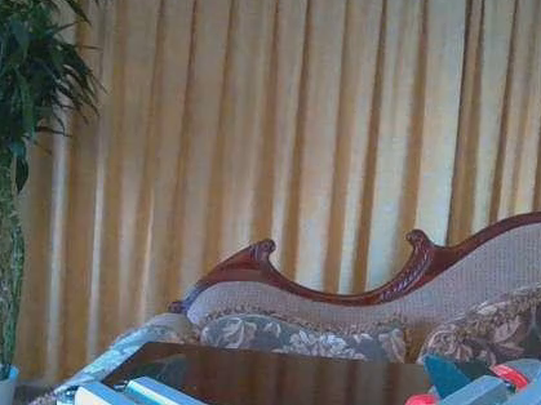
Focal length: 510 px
[INFO] the point at (128, 231) observed depth (cm): 247
[INFO] the point at (136, 146) depth estimate (cm): 247
[INFO] the point at (508, 246) compared to the point at (428, 121), nearer: point at (508, 246)
[INFO] straight-line distance the point at (508, 246) to the point at (509, 186) (cm): 70
[INFO] the point at (71, 41) range from camera (cm): 247
[INFO] the point at (509, 186) depth estimate (cm): 242
[INFO] measured depth of the point at (473, 219) (cm): 240
[INFO] the point at (473, 219) / the point at (136, 146) distance (cm): 164
